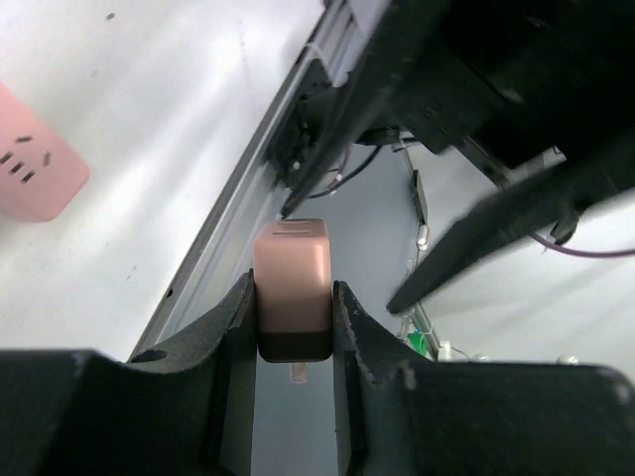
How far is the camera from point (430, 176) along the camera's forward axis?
0.993 metres

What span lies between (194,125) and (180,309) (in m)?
0.160

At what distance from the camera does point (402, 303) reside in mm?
158

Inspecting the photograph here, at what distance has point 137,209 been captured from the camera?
0.287 meters

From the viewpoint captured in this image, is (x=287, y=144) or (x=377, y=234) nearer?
(x=287, y=144)

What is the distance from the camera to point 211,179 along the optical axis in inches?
14.03

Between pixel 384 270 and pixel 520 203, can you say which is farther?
pixel 384 270

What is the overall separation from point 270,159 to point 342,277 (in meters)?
0.226

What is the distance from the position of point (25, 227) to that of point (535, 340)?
1.631m

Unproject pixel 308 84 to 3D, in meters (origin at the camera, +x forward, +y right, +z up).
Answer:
(0.502, -0.010, 0.202)

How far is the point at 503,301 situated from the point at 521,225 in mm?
1382

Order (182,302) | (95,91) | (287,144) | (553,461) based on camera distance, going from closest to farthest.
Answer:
(553,461) < (95,91) < (182,302) < (287,144)

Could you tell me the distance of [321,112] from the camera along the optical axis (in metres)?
0.459

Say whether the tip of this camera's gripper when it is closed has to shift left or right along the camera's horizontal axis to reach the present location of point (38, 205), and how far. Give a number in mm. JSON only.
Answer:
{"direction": "left", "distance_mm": 142}

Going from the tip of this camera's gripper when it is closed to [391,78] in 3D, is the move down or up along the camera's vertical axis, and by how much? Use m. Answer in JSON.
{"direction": "up", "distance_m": 0.073}

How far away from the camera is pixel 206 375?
0.127 ft

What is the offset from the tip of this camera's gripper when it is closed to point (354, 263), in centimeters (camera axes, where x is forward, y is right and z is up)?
(47.1, 6.7, -1.9)

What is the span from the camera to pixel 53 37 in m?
0.241

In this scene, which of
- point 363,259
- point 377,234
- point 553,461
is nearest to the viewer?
point 553,461

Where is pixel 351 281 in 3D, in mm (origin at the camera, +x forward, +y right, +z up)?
(604, 55, -63)

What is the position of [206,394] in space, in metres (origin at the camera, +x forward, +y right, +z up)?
(0.039, -0.011, -0.015)

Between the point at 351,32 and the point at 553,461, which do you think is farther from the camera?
the point at 351,32

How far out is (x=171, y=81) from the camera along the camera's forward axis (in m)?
0.320

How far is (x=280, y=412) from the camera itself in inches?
2.90

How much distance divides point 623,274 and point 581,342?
0.369m

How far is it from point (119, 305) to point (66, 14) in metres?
0.195

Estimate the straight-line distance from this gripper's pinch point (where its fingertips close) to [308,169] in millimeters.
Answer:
46
